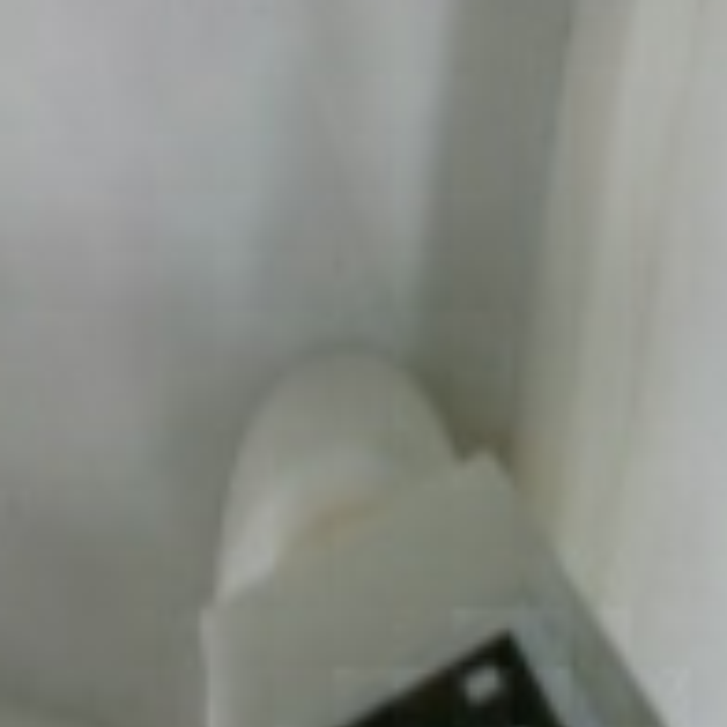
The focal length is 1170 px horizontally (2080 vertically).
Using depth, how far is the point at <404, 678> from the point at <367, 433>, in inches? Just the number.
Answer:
1.7
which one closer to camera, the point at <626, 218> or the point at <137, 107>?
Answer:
point at <626, 218>
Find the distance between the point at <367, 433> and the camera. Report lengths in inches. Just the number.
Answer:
5.5
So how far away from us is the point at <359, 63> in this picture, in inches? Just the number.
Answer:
5.8
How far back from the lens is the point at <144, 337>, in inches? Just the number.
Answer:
5.9
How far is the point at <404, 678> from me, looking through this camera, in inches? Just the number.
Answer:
3.8
